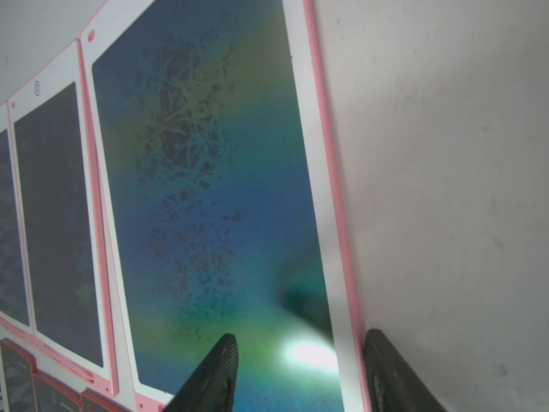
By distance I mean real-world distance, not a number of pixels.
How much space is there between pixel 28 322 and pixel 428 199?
1.372ft

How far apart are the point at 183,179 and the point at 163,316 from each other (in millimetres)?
86

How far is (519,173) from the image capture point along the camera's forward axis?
0.237 ft

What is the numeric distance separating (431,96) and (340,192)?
0.04 meters

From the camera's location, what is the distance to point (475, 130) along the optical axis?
0.08m

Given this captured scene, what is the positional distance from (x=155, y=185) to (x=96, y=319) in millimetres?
134

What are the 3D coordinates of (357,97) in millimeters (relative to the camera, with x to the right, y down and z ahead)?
(33, -40, 92)

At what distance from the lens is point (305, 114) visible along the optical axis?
0.10 m

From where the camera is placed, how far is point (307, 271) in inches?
4.00

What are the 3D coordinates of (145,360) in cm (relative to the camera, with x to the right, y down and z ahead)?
(-9.3, 10.3, 16.4)

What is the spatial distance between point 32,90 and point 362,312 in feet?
1.09

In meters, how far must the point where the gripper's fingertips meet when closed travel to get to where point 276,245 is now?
0.04

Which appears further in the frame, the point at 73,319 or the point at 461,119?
the point at 73,319

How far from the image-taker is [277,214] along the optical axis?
108 mm

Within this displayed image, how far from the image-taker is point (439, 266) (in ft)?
0.27

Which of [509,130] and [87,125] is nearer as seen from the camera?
[509,130]

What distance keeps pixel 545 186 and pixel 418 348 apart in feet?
0.21

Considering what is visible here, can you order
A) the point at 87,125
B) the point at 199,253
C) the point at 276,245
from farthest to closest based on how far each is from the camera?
the point at 87,125
the point at 199,253
the point at 276,245

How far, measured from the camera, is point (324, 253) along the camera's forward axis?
3.86 inches

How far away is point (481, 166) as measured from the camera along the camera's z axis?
77mm

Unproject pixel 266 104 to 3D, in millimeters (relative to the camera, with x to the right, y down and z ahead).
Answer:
(-4, -44, 108)

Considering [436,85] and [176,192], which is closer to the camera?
[436,85]

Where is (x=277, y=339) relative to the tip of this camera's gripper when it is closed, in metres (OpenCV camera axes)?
(0.000, 0.008, 0.016)

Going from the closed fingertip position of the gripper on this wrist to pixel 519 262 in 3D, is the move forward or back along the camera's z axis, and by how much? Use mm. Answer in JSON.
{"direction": "back", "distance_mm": 21}

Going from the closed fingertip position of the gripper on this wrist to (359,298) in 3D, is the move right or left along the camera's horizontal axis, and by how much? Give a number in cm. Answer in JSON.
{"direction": "right", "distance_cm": 3.3}

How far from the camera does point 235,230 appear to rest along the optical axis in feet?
0.39

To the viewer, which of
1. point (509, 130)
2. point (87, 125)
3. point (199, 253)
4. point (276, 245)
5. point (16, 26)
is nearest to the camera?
point (509, 130)
